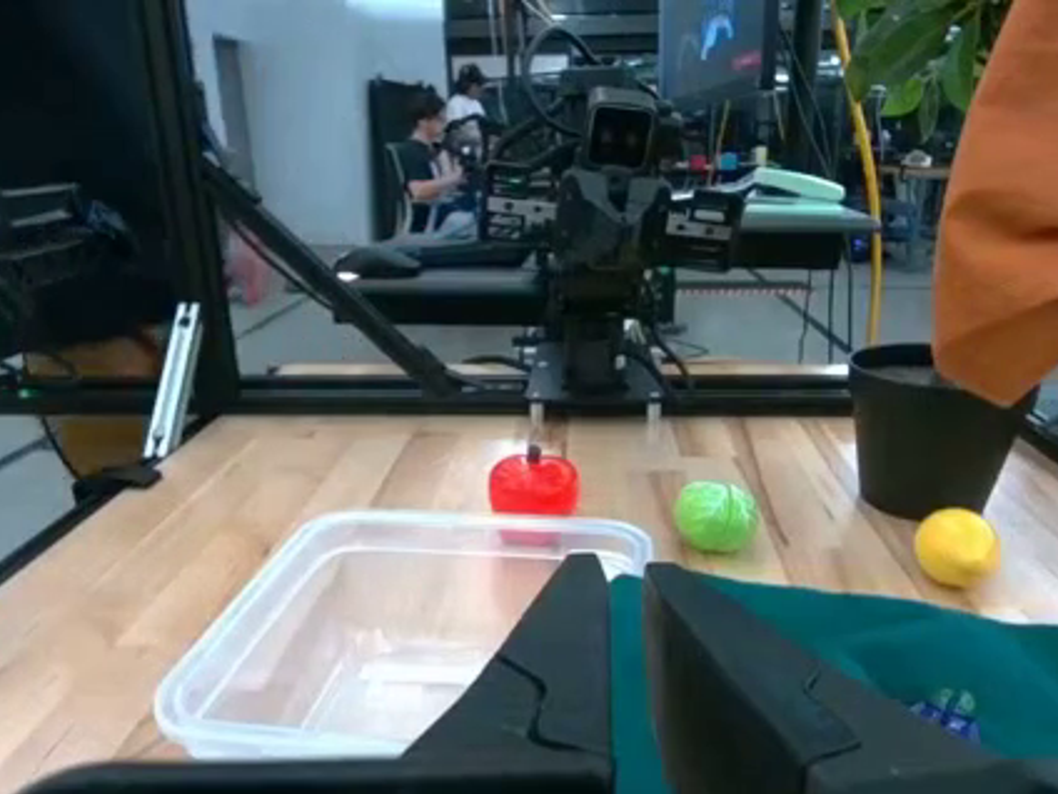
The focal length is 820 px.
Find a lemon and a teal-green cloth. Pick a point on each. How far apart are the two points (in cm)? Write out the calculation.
Lemon: pixel (954, 540), depth ≈ 45.3 cm
Teal-green cloth: pixel (1044, 672), depth ≈ 37.8 cm
Difference across the image ≈ 5.5 cm
Depth difference = 45.3 - 37.8 = 7.5 cm
Distance = √(difference across the image² + depth difference²) = √(5.5² + 7.5²) = 9.3 cm
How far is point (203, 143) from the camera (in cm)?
69.3
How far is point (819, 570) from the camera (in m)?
0.486
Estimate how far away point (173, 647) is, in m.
0.422
